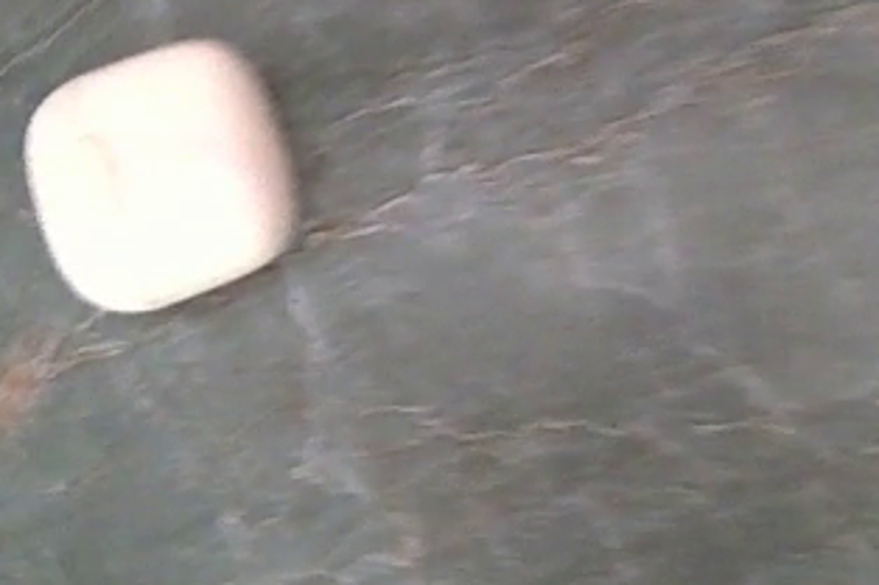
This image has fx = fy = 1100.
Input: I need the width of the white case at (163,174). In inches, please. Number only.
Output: 1.8
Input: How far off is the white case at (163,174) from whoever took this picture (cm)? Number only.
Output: 19.4
